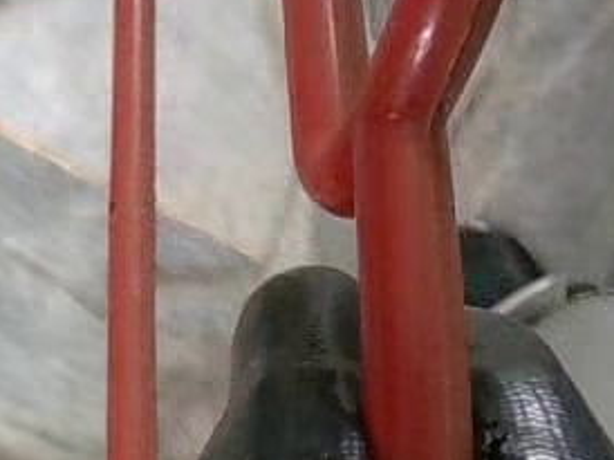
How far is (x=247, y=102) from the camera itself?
24.76 inches

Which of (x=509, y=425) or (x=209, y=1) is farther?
(x=209, y=1)

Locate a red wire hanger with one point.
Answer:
[411,252]

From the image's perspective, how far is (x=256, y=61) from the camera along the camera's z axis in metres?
0.626

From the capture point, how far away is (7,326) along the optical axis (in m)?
0.659

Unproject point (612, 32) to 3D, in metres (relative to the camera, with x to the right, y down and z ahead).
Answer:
(0.205, -0.131, 0.605)

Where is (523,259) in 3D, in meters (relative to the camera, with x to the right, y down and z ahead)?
(0.148, 0.021, 0.613)

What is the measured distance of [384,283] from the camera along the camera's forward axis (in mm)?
65

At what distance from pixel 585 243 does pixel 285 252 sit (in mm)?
208

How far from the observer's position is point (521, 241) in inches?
24.38

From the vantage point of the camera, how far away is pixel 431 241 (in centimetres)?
6.6

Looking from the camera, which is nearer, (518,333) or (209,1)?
(518,333)

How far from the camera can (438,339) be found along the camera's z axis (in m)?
0.064

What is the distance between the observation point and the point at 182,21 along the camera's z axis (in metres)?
0.630

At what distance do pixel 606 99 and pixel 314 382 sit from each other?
58.6cm

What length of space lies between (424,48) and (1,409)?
0.662 m

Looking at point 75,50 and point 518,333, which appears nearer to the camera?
point 518,333
